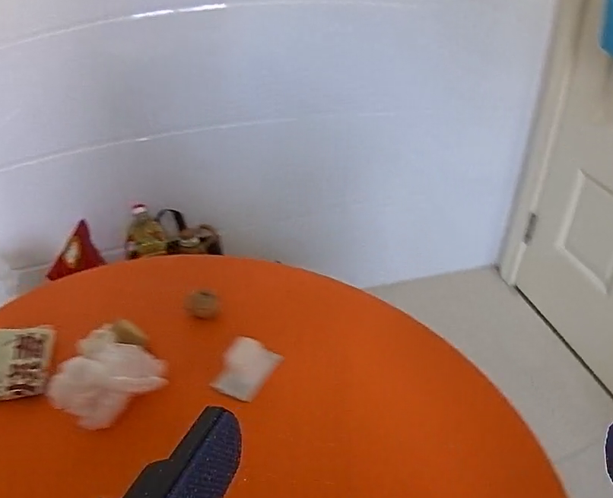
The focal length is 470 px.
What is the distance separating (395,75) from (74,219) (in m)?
0.96

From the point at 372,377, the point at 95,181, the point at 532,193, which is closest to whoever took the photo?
the point at 372,377

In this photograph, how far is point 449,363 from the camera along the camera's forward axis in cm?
36.5

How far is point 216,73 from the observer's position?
3.651 feet

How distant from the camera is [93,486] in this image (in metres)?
0.28

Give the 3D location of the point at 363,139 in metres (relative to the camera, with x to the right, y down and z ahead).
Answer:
(0.153, -0.306, 1.305)

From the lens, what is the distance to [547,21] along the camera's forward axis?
118.9cm

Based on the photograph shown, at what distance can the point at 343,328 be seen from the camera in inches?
15.89

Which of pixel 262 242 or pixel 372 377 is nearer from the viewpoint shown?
pixel 372 377

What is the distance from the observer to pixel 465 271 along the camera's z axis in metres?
1.60

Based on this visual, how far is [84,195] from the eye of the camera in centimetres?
119.0

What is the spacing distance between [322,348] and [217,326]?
3.71 inches

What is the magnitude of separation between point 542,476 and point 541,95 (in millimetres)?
1318

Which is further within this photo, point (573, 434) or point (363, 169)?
point (363, 169)

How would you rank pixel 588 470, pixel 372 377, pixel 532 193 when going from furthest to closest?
1. pixel 532 193
2. pixel 588 470
3. pixel 372 377

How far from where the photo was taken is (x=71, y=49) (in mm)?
979

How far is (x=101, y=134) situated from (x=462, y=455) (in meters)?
1.13

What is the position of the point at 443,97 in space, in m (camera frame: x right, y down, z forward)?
(0.376, -0.439, 1.281)

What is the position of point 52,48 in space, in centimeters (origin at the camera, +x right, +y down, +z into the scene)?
(-63.8, -47.2, 96.3)

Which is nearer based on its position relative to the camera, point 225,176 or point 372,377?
point 372,377

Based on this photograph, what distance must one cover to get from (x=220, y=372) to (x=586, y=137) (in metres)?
1.20

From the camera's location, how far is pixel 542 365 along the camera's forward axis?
1.23 metres

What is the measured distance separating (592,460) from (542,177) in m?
0.86
